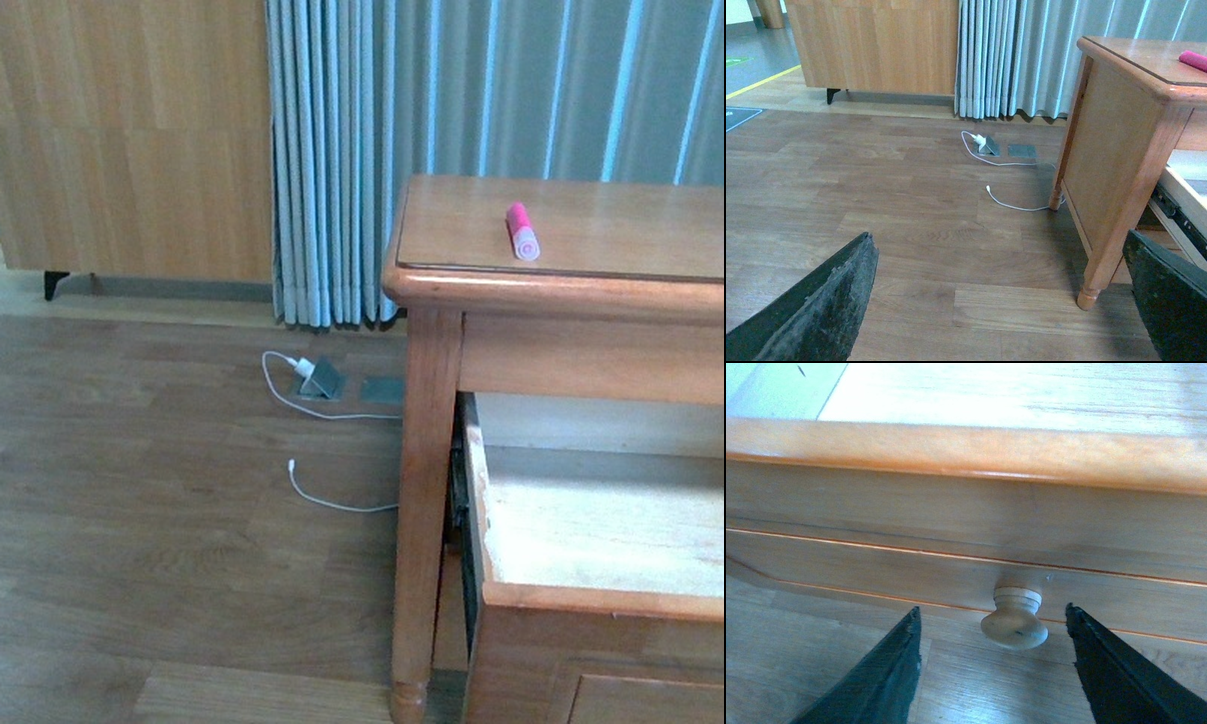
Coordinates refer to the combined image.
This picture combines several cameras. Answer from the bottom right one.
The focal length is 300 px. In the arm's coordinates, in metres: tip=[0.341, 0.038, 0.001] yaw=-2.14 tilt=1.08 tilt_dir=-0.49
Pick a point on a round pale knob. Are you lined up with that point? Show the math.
Round pale knob: at (1016, 620)
Spot straight below the gripper: (991, 621)
Gap right in the image ≈ 0.009 m
Gap up in the image ≈ -0.001 m
Image right, in the arm's axes = (cos(yaw), sin(yaw)) = (cos(-2.14), sin(-2.14)) = (-0.539, -0.842)
Image up, in the arm's axes = (-sin(yaw), cos(yaw)) = (0.842, -0.539)
Move = gap right × image right + gap up × image up = 0.009 × (-0.539, -0.842) + (-0.001) × (0.842, -0.539) = (-0.006, -0.007) m
New position = tip + move = (0.341, 0.038) + (-0.006, -0.007) = (0.335, 0.031) m
Length of the move = √((-0.006)² + (-0.007)²) = 0.009 m
Lined up (within 0.02 m)? 0.009 < 0.02, so yes
